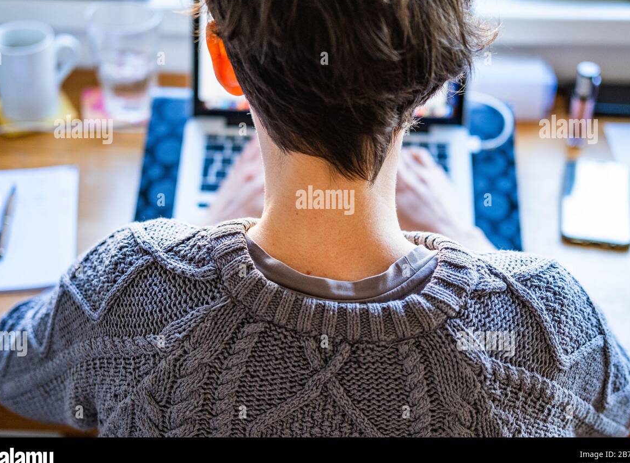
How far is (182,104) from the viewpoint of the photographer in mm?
1314

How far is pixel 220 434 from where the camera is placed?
2.25 ft

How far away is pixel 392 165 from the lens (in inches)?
27.6

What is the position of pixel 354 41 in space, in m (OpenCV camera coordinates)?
(0.03, -0.15, 0.57)

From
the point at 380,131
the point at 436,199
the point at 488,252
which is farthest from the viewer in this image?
the point at 436,199

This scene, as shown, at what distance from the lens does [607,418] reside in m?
0.84

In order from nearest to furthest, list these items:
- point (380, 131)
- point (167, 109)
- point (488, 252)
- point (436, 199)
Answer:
point (380, 131)
point (488, 252)
point (436, 199)
point (167, 109)

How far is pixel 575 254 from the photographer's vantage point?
108cm

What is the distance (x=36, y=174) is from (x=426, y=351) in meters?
0.80

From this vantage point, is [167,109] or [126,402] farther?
[167,109]

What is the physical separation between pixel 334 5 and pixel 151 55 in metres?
0.85

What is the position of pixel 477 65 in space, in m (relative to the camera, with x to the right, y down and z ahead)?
(0.30, -0.31, 1.35)

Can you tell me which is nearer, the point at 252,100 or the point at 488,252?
the point at 252,100

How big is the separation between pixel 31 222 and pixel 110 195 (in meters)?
0.13

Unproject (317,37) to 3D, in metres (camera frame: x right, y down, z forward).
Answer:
(0.00, -0.15, 0.57)

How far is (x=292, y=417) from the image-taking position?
0.67 meters

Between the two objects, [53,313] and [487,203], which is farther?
[487,203]

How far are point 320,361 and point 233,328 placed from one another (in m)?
0.09

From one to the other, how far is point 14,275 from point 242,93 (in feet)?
1.75

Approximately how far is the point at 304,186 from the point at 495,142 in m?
0.65

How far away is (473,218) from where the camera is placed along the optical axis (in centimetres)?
110

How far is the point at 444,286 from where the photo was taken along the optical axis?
2.22 ft

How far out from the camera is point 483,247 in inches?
40.7
